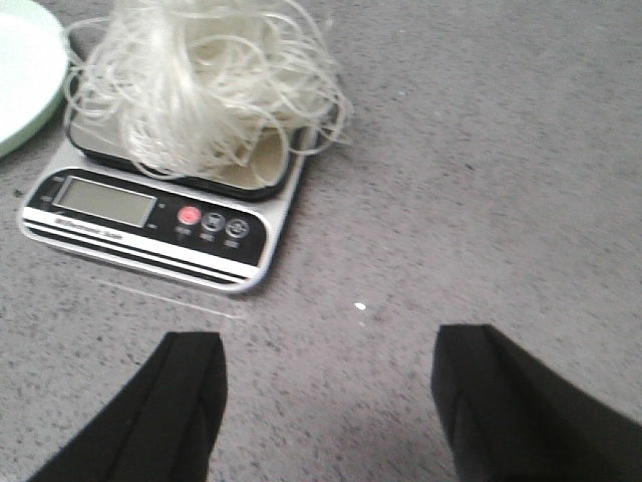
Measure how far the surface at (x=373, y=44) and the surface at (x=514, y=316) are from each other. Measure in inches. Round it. About 10 inches
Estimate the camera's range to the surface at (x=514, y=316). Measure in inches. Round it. About 12 inches
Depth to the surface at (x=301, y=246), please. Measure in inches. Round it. About 12 inches
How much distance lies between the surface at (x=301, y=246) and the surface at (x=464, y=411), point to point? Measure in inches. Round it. About 9 inches
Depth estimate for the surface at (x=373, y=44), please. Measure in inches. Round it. About 16 inches
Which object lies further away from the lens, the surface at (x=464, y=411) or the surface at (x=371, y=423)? The surface at (x=371, y=423)
